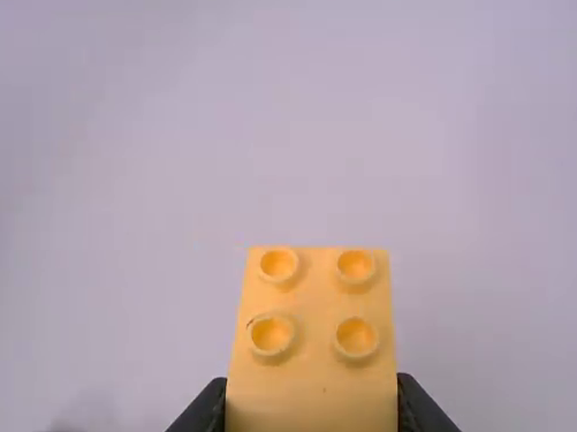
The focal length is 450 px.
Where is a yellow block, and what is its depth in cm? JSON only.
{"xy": [312, 395], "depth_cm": 8.1}
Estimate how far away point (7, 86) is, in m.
0.39
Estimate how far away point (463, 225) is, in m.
0.24
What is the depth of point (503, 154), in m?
0.25
